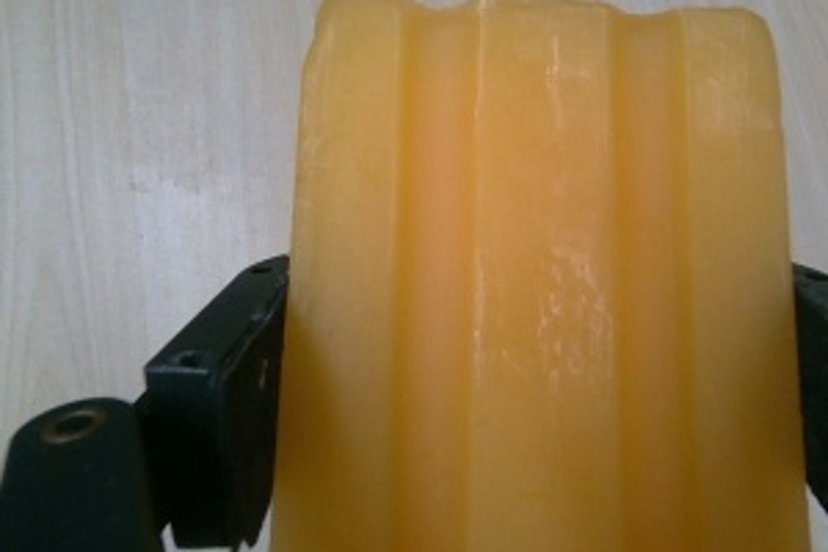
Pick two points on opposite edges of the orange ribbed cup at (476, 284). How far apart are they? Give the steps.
Actual size ≈ 6.7 cm
Opposite edges: (291, 284), (790, 284)
Apparent size = 790 - 291 = 499 px
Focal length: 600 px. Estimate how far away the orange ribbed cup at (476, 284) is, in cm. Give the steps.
Depth = focal length × actual size / apparent size = 600 × 6.7 / 499 = 8.1 cm
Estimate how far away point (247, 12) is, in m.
0.268
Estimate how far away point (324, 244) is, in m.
0.080
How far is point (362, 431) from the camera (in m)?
0.077
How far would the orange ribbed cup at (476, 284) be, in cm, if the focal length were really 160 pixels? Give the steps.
Depth = focal length × actual size / apparent size = 160 × 6.7 / 499 = 2.1 cm
